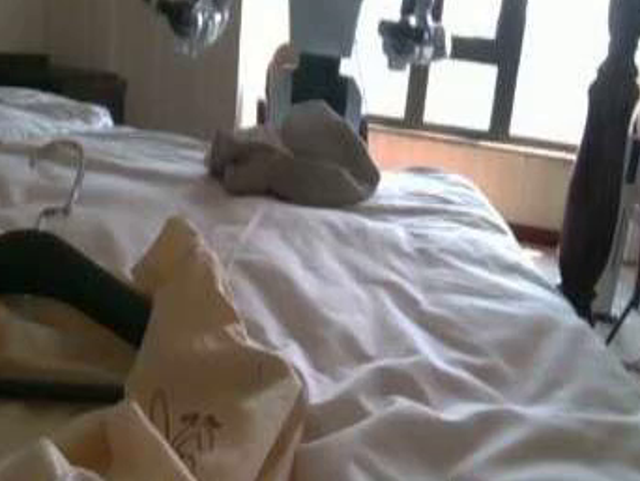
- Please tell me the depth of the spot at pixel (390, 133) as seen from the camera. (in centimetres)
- 449.8 centimetres.
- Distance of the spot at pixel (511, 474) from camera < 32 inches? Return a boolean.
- True
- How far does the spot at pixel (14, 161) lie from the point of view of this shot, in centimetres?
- 106.1 centimetres.
